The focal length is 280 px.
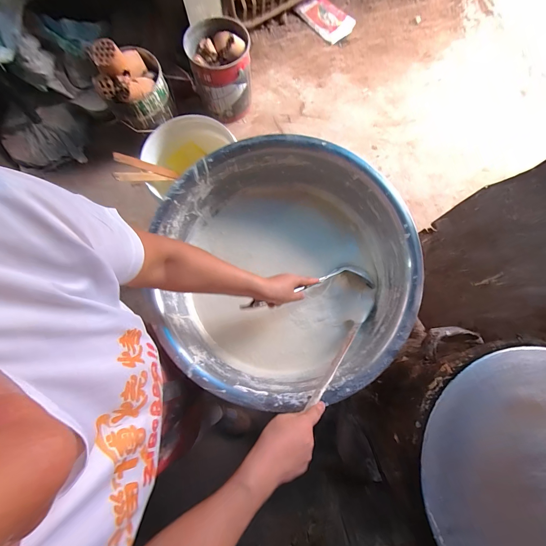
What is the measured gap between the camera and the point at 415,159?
60.89 inches

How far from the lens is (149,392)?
31.7cm

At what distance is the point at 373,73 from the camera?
1678 mm

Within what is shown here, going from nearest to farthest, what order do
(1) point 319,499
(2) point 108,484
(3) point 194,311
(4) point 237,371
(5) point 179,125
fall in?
(2) point 108,484, (4) point 237,371, (3) point 194,311, (5) point 179,125, (1) point 319,499

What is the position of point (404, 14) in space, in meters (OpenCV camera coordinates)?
(0.823, -1.621, 1.769)

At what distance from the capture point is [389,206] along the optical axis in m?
0.60

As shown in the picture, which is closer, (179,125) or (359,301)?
(359,301)

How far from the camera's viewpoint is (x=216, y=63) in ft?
4.78

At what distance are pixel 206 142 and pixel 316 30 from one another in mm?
1452

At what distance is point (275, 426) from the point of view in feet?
1.37

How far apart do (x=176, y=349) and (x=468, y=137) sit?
72.93 inches

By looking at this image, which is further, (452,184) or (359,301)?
(452,184)

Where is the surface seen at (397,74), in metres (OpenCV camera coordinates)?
(0.732, -1.172, 1.666)

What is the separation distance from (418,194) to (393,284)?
1093 mm

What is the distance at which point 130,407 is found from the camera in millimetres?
292

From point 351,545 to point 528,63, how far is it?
8.177 ft

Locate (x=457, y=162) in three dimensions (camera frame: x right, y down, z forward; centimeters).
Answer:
(98.1, -58.7, 150.3)

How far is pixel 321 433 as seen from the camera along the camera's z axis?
1.26 metres

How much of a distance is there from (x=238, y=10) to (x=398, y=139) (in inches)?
47.24

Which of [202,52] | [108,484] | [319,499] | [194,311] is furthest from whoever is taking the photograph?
[202,52]

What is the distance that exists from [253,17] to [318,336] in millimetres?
2038

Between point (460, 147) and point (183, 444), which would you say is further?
point (460, 147)

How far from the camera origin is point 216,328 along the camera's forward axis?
2.260ft
